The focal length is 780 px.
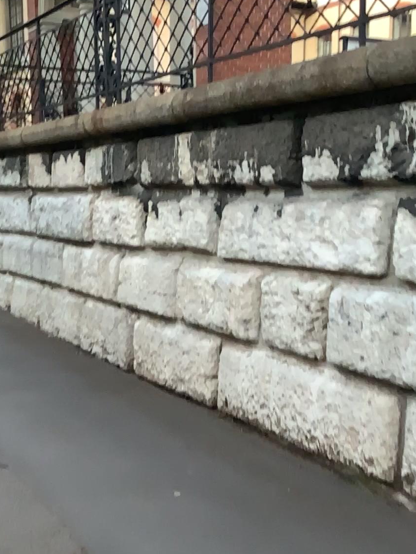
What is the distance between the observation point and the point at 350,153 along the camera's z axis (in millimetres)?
3752

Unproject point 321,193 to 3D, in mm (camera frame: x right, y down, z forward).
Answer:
(563, -414, 3936)

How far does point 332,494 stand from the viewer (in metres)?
3.58

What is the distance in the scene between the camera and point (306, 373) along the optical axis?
13.1 ft

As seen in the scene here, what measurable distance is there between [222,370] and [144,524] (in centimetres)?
147

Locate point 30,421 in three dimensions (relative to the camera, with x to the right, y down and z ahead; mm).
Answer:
(-1040, 850, 4543)

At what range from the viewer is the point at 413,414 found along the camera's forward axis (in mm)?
3397

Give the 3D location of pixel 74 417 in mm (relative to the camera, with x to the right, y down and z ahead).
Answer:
(-794, 842, 4631)

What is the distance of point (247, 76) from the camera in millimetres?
4343

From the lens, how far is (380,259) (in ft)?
11.8

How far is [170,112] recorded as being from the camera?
499cm

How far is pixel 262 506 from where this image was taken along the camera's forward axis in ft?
11.4

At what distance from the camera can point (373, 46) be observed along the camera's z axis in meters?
3.47

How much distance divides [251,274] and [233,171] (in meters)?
0.63
